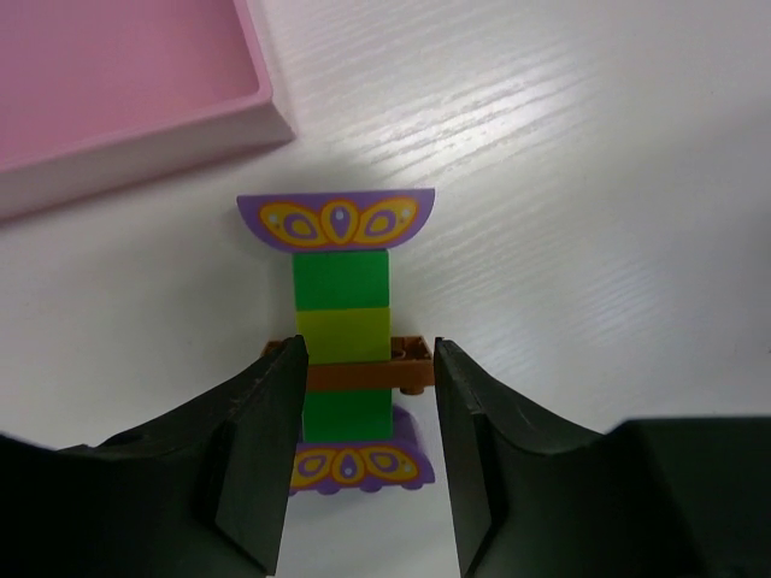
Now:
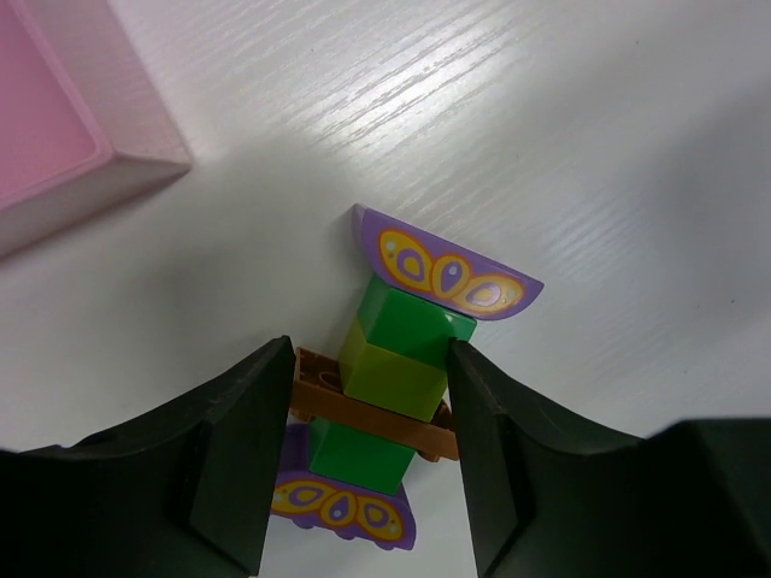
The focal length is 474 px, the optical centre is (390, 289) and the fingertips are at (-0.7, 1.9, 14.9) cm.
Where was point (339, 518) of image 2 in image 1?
[351, 475]
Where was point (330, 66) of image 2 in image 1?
[432, 70]
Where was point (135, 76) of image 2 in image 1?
[267, 52]
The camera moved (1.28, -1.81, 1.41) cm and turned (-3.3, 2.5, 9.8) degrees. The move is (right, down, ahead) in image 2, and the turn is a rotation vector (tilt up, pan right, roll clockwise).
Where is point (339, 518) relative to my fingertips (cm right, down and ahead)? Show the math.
In image 1: (351, 475)
Lens distortion: small
Corrected for the turn = (351, 475) rotated by (3.3, -2.5, -9.8) degrees = (361, 450)
Parallax in y = 450 − 518 = -68 px
Pixels from centre = 450 − 289 = 161 px
Depth = (focal length × move down − pixels from centre × move ahead) ÷ parallax = (474 × (-1.81) − 161 × 1.41) ÷ (-68) = (-857.94 − 227.01) ÷ (-68) = -1084.95 ÷ (-68) = 16.0 cm
Right of the camera = (x − centre x) × depth ÷ focal length = (339 − 390) × 16.0 ÷ 474 = -1.7 cm
Down from the camera = (y − centre y) × depth ÷ focal length = (518 − 289) × 16.0 ÷ 474 = 7.7 cm
From the fingertips = (right, down, depth) − fingertips = (-1.7, 7.7, 16.0) − (-0.7, 1.9, 14.9) = (-1.0, 5.8, 1.1) cm
Between the fingers? no
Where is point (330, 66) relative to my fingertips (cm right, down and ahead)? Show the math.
In image 1: (432, 70)
Lens distortion: small
Corrected for the turn = (432, 70) rotated by (3.3, -2.5, -9.8) degrees = (371, 34)
Parallax in x = 371 − 330 = 41 px
Pixels from centre = 371 − 390 = -19 px
Depth = (focal length × move right − pixels from centre × move ahead) ÷ parallax = (474 × 1.28 − (-19) × 1.41) ÷ 41 = (606.72 − (-26.79)) ÷ 41 = 633.51 ÷ 41 = 15.5 cm
Right of the camera = (x − centre x) × depth ÷ focal length = (330 − 390) × 15.5 ÷ 474 = -2.0 cm
Down from the camera = (y − centre y) × depth ÷ focal length = (66 − 289) × 15.5 ÷ 474 = -7.3 cm
From the fingertips = (right, down, depth) − fingertips = (-2.0, -7.3, 15.5) − (-0.7, 1.9, 14.9) = (-1.3, -9.2, 0.6) cm
Between the fingers? no
